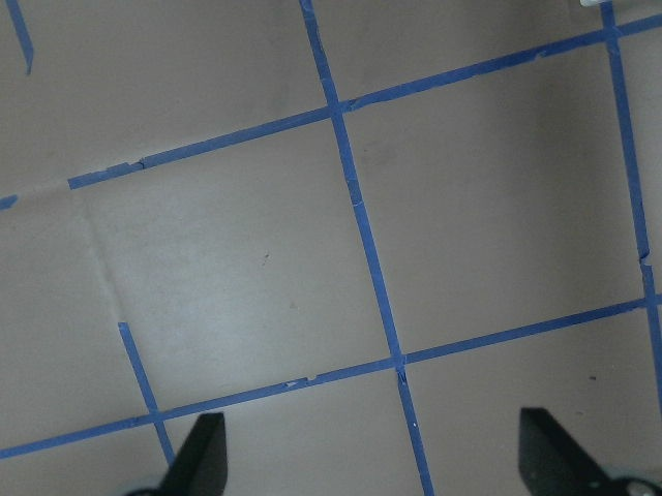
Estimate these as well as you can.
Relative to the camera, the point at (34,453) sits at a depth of 48.9 centimeters.
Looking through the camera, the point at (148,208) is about 43.7 centimeters away.
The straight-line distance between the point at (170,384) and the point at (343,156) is 27.9 centimeters.
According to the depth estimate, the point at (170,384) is 47.0 centimeters from the camera.
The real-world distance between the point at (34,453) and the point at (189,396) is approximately 17.9 centimeters.
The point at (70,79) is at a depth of 41.7 centimeters.
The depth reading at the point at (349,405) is 46.9 centimeters.
